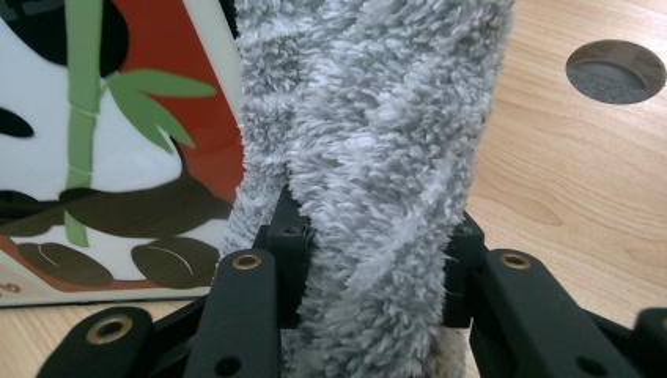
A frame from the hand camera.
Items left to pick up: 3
Operator: Say the depth of the point at [582, 76]. No need to be exact.
Robot: About 20 cm
Operator: Which one is closer to the lens, the cloth @ [370, 142] or the point at [228, 150], in this image?
Robot: The cloth @ [370, 142]
Operator: Estimate the distance that separates the point at [527, 189] and the cloth @ [370, 142]. No need to be exact.
Robot: About 15 cm
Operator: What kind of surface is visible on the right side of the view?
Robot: A light wood-grain tabletop
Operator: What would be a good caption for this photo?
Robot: A black gripper holds a fluffy grey fabric item beside a panda picture.
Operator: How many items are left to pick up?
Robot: 3 items
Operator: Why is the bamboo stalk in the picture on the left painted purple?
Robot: The bamboo stalk isn't purple; it is green.
